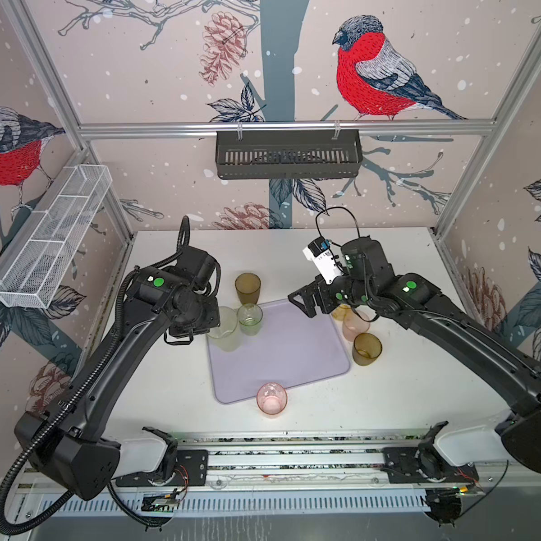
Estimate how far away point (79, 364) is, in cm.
95.4
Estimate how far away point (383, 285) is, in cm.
56.8
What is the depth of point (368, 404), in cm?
84.7
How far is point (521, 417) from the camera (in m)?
0.428
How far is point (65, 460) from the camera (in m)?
0.369
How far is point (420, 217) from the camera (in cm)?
121.0
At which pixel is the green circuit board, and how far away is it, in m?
(148, 502), 0.713 m
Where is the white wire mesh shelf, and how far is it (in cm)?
(34, 277), 71.5 cm
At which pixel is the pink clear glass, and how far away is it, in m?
(272, 400), 0.838 m
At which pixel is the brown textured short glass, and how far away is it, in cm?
(366, 348), 89.9 cm
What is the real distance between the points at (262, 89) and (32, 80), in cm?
56.7
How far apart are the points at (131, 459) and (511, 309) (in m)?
0.979
